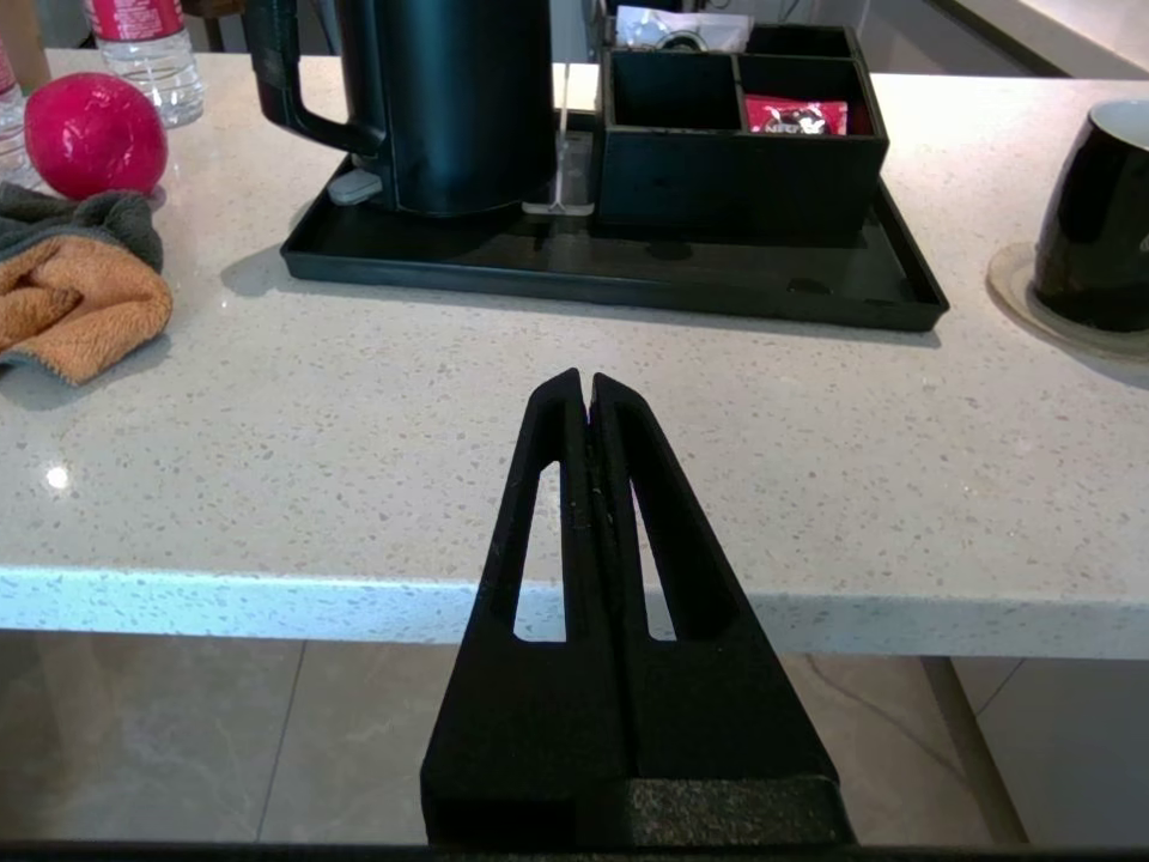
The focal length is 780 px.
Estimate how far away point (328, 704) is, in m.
1.18
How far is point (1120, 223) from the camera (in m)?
0.38
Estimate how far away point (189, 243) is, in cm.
46.7
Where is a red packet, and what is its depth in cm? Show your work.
Position in the image: (797, 111)
Edges: (747, 113), (846, 120)
Span in the image = sqrt((846 - 747)^2 + (120 - 113)^2) = 99 px
True span ≈ 6.2 cm
Distance = focal length * true span / span in the image = 780 * 6.2 / 99 = 48.8 cm
